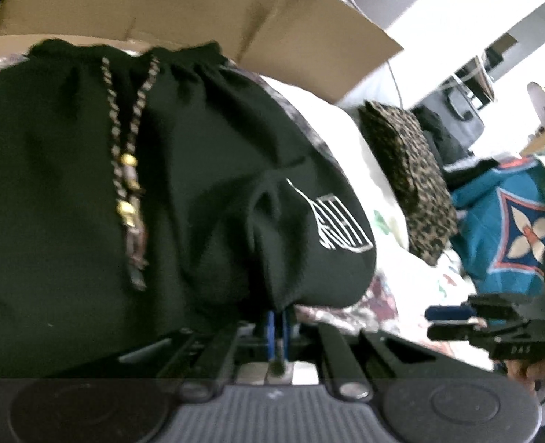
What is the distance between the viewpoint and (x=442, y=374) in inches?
2.19

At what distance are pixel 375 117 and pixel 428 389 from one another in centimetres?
49.1

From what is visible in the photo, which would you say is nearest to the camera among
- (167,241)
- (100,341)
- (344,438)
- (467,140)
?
(344,438)

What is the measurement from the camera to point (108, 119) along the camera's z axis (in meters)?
0.205

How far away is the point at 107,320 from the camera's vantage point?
5.74 inches

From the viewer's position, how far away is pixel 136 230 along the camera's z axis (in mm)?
179

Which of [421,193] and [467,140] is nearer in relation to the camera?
[421,193]

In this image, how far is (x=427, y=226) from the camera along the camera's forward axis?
40.0cm

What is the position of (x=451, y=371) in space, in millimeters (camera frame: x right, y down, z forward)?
(49, 40, 56)

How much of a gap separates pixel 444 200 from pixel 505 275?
0.204 m

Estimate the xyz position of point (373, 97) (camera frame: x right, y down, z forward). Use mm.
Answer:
(207, -263, 514)

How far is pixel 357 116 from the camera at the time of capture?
1.690ft

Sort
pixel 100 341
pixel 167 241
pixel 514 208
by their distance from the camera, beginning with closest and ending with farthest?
pixel 100 341 → pixel 167 241 → pixel 514 208

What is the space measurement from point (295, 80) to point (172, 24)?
0.780ft

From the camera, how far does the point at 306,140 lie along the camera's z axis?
322 mm

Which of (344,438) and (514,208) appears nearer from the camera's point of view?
(344,438)

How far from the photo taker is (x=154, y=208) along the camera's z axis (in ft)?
0.621

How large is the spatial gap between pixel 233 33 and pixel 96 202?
1.160 feet

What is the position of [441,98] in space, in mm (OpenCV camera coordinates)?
(496, -380, 662)

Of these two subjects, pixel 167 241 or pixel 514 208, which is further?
pixel 514 208

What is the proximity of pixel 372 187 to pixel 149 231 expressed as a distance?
0.333 m

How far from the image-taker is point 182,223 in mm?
190

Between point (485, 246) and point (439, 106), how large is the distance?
1.527 ft
